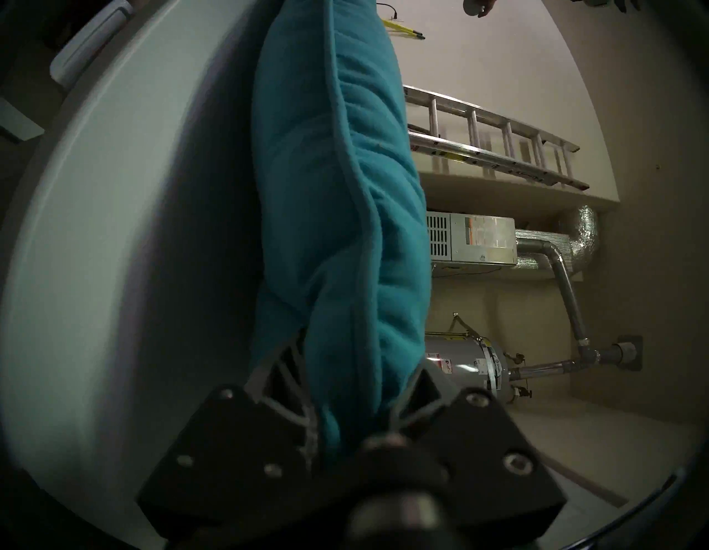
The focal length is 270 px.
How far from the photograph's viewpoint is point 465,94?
74.90 inches

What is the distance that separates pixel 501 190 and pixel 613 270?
127.5 cm

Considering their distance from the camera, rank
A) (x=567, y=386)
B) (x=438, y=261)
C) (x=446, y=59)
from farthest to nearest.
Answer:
(x=567, y=386)
(x=446, y=59)
(x=438, y=261)

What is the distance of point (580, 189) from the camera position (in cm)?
185.8

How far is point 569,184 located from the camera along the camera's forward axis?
181.6cm

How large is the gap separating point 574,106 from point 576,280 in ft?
5.314

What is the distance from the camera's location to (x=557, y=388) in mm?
2263

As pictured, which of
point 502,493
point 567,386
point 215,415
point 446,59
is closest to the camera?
point 502,493

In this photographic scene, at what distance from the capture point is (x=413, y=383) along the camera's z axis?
88 mm

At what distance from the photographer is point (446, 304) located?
7.783 feet

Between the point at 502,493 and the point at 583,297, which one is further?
the point at 583,297

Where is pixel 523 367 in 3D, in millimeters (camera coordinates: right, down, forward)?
(1388, 796, 2012)

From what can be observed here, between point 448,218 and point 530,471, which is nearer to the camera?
point 530,471

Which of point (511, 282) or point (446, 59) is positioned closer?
point (446, 59)

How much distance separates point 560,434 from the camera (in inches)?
59.18

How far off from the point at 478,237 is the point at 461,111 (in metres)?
0.864

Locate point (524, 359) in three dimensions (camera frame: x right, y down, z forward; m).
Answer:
(1.505, 0.793, 2.177)

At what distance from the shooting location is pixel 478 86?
6.329 ft

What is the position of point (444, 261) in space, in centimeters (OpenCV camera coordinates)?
(60.4, -4.9, 173.0)

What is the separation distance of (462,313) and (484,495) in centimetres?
254.3

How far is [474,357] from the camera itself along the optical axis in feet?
6.015

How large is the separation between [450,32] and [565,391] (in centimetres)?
350.3

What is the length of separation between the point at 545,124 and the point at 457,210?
39.85 inches
